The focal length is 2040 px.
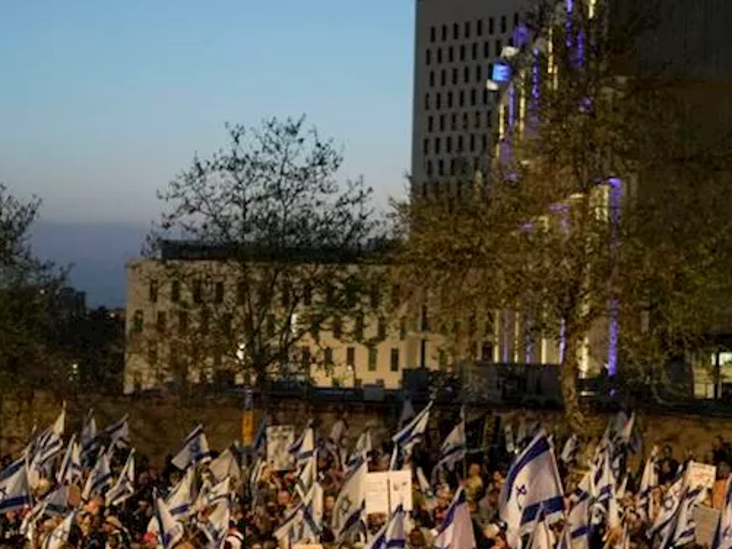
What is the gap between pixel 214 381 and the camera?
55740 mm

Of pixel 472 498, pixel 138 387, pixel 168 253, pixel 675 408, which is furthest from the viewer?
pixel 168 253

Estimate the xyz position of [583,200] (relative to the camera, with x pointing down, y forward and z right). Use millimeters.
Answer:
(-1474, 41264, 4347)

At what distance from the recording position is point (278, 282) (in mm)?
57339

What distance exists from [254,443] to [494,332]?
1504cm

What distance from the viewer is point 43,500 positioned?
1060 inches

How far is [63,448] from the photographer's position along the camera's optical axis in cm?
3494

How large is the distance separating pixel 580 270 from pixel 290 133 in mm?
18331

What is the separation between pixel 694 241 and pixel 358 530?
800 inches

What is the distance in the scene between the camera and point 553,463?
920 inches

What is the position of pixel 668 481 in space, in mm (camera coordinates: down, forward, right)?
(3271, 32555, 4769)

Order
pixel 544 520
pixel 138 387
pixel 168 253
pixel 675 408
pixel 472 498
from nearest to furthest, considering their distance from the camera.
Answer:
pixel 544 520, pixel 472 498, pixel 675 408, pixel 138 387, pixel 168 253

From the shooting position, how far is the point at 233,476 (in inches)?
1212

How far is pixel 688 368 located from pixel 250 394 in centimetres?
1286

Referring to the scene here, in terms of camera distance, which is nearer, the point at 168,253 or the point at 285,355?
the point at 285,355

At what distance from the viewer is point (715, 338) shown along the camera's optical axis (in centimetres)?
5583

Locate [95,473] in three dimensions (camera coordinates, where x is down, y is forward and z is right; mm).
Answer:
(2834, 28782, -3837)

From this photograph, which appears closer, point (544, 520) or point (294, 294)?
point (544, 520)

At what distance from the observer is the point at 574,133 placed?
41469 millimetres

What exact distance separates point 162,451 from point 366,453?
22.4 metres

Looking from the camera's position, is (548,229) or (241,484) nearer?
(241,484)

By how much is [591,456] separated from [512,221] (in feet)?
19.1

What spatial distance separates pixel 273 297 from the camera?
57511mm
